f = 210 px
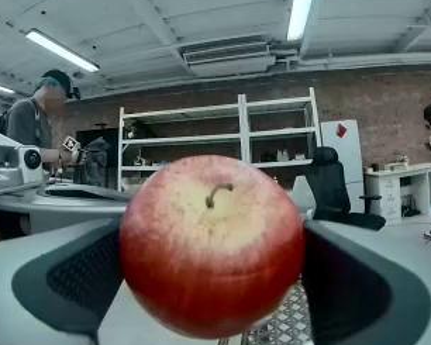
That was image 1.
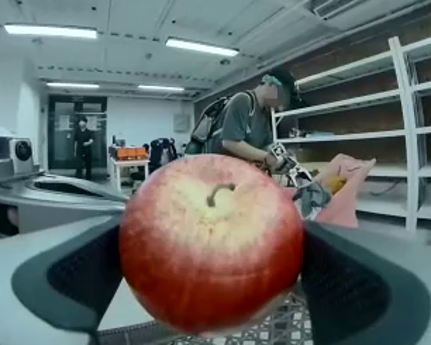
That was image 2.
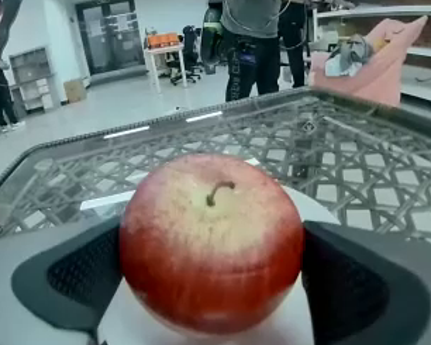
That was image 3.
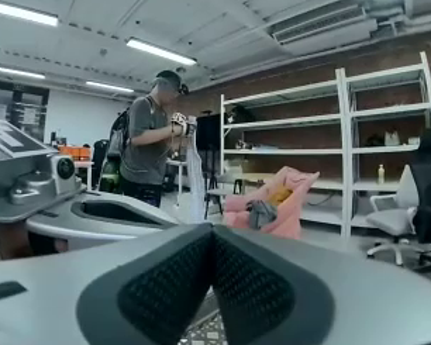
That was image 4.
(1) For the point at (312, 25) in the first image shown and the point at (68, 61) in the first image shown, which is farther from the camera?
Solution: point at (68, 61) in the first image shown
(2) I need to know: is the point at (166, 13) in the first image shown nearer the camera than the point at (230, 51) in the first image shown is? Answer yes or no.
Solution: Yes.
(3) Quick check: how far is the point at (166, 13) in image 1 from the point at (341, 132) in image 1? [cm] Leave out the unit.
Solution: 261
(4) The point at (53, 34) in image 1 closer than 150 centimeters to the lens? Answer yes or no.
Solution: No.
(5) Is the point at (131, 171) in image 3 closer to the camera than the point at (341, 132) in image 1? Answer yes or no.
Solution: Yes.
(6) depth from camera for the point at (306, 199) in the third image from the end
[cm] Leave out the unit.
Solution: 124
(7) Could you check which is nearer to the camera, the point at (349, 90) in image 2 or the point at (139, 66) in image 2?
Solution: point at (349, 90) in image 2
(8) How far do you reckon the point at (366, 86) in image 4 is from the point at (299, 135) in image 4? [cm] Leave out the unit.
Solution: 120
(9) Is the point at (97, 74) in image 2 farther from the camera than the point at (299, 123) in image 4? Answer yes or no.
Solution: Yes.
